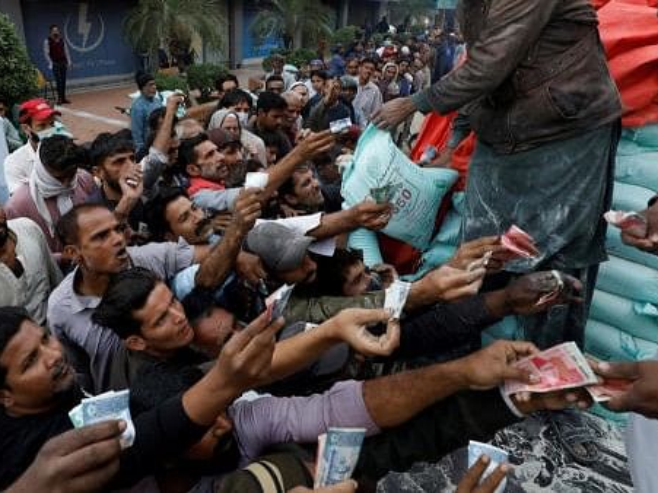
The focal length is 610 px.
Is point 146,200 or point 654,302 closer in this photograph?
point 654,302

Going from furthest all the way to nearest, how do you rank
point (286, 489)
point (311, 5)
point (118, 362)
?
point (311, 5) > point (118, 362) > point (286, 489)

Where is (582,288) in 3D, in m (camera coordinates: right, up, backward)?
(1.09, -0.18, -2.71)

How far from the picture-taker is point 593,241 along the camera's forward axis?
8.92ft

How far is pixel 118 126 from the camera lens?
11606 millimetres

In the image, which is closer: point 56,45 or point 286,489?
point 286,489

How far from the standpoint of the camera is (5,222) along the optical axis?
264 centimetres

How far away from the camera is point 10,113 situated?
7.12m

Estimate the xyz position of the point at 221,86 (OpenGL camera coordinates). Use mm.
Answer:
(-1444, 2132, -8063)

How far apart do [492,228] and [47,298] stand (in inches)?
83.1

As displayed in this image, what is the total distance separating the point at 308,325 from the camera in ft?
7.10

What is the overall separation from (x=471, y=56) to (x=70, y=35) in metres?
14.7

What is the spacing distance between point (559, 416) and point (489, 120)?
138 centimetres

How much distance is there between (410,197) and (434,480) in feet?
4.89

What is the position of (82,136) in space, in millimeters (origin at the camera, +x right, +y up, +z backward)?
(-4375, 1955, -10561)

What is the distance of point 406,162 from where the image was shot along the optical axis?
3.30 metres

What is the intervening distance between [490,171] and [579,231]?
1.47ft

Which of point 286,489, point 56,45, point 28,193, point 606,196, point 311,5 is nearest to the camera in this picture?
point 286,489

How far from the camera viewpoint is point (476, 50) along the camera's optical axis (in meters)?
2.42

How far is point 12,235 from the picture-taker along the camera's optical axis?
8.95 ft

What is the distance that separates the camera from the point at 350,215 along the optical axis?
2.89 m

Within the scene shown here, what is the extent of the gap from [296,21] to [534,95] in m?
18.3

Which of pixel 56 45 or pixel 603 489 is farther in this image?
pixel 56 45
